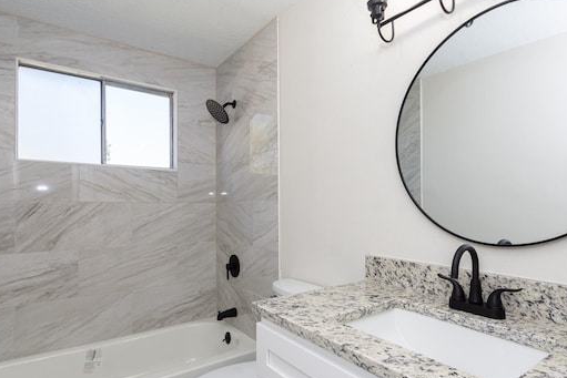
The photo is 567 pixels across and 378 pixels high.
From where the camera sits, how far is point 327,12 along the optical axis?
1.67 meters

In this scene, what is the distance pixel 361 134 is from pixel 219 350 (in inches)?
78.1

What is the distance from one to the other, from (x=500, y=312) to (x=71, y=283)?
97.1 inches

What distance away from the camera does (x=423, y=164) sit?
118 cm

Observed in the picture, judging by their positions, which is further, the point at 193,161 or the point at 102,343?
the point at 193,161

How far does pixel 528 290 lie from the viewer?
0.86 metres

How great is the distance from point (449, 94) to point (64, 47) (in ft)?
7.95

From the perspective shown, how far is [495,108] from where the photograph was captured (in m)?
0.99

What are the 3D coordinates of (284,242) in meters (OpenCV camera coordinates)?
(0.01, 0.33, 1.96)

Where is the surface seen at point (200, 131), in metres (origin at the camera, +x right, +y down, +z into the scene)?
(-0.68, -0.47, 2.74)

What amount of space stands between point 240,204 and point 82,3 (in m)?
1.51

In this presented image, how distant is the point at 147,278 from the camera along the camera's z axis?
2462mm

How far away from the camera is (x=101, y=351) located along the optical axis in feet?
7.22

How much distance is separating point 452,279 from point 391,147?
0.58 meters

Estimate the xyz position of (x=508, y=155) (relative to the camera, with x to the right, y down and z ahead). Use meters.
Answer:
(0.70, -0.10, 0.95)

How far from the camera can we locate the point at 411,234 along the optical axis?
121cm

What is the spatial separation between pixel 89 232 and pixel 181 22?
60.1 inches

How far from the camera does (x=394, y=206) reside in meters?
1.28

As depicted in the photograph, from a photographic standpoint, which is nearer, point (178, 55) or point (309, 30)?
point (309, 30)

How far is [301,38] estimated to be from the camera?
1846 mm

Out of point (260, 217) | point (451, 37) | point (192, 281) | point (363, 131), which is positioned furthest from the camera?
point (192, 281)

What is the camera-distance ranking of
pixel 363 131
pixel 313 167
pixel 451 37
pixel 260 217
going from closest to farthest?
pixel 451 37 → pixel 363 131 → pixel 313 167 → pixel 260 217

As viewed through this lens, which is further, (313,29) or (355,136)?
(313,29)
